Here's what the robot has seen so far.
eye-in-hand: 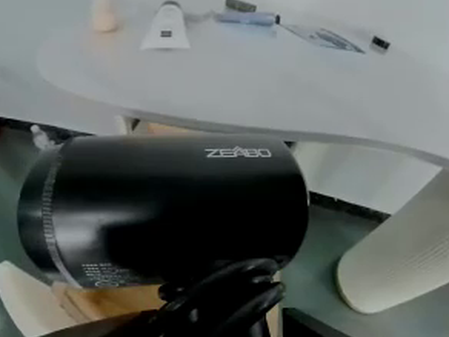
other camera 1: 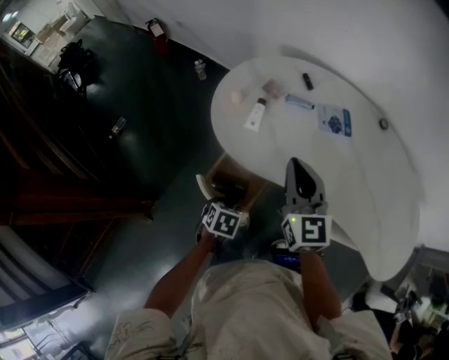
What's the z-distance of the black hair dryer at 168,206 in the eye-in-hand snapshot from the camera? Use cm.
9.5 cm

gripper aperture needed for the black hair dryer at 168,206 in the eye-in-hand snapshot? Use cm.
6.7 cm

